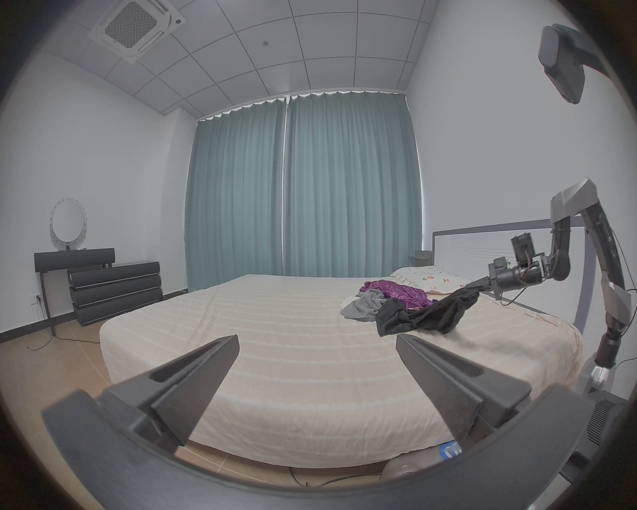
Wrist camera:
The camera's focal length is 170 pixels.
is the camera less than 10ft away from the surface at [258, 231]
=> Yep.
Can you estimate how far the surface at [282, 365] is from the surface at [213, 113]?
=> Approximately 11.4ft.
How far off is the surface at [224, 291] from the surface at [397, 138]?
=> Approximately 8.2ft.
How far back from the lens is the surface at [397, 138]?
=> Approximately 5.9ft.
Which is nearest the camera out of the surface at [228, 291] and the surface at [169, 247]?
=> The surface at [228, 291].
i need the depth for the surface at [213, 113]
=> Approximately 6.7ft.
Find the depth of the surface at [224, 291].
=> Approximately 3.6ft.
